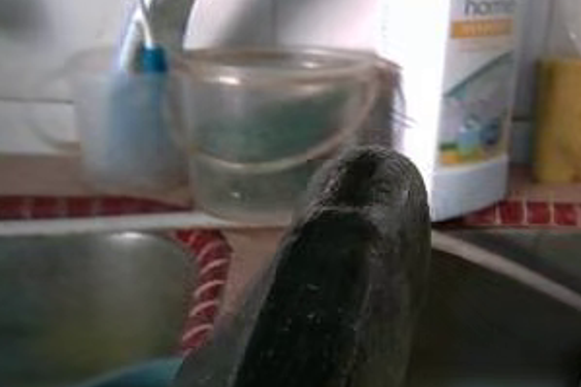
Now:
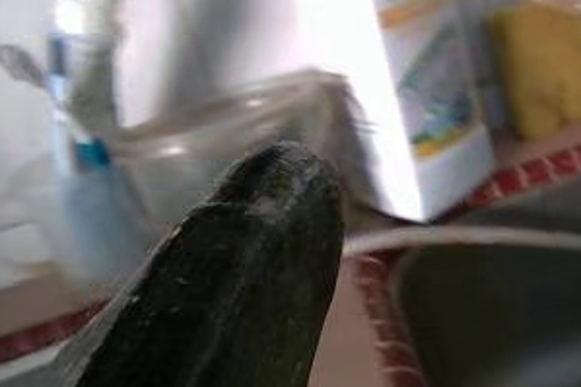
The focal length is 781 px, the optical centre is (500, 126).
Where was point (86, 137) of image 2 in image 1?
[151, 43]
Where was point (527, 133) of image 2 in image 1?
[542, 176]
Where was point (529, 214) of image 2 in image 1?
[519, 250]
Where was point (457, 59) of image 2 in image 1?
[504, 87]
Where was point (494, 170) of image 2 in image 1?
[502, 199]
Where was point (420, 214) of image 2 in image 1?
hidden
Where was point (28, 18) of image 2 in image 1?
out of view
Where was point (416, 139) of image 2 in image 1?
[444, 146]
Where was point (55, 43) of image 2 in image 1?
out of view
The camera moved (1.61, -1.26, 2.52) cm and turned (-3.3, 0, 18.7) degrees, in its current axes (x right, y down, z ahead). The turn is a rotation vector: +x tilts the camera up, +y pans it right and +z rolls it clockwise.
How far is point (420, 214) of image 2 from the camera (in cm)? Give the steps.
Match in image 1: hidden, so can't triangulate
Depth ≈ 47.1 cm
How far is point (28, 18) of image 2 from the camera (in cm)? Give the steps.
Match in image 1: out of view, so can't triangulate
Depth ≈ 46.2 cm
